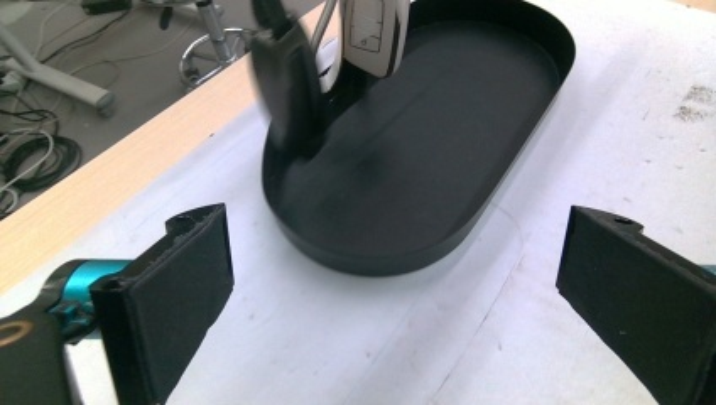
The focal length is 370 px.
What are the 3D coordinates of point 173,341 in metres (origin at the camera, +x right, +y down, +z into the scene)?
(-0.035, 0.027, 0.070)

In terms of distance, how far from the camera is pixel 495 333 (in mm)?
198

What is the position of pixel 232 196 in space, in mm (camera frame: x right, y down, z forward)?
(-87, -3, 257)

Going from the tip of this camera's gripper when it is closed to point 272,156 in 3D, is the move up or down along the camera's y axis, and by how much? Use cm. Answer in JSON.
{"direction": "up", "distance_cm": 3.8}

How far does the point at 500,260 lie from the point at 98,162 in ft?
1.054

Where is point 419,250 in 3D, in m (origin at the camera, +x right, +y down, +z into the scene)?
(0.035, 0.027, 0.201)

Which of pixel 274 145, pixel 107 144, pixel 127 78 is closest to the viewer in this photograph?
pixel 274 145

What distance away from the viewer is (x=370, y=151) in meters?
0.272

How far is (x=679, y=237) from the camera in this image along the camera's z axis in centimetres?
22.4

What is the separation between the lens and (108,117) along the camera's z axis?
1197 mm

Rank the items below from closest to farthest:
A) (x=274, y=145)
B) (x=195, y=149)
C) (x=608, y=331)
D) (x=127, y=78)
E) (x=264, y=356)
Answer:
(x=608, y=331)
(x=264, y=356)
(x=274, y=145)
(x=195, y=149)
(x=127, y=78)

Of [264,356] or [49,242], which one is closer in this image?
[264,356]

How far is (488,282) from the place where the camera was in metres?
0.214

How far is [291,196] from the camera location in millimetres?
252

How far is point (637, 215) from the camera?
0.770ft

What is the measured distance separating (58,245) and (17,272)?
0.027 m

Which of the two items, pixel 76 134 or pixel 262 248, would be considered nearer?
pixel 262 248

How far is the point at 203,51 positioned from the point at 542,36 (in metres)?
1.165

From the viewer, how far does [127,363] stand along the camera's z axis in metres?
0.061

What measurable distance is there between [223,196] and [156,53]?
4.662 feet

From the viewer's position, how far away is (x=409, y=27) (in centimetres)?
34.7

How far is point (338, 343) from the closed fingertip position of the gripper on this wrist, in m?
0.114

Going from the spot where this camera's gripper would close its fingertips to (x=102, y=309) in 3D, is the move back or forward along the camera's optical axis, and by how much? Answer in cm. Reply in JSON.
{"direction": "back", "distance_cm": 5.4}

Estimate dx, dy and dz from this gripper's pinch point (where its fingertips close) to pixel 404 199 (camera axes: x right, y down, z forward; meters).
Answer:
(0.022, -0.008, 0.135)

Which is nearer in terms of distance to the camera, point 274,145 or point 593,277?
point 593,277

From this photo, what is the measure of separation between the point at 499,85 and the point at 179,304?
1.005ft

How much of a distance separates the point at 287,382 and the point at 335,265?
0.217ft
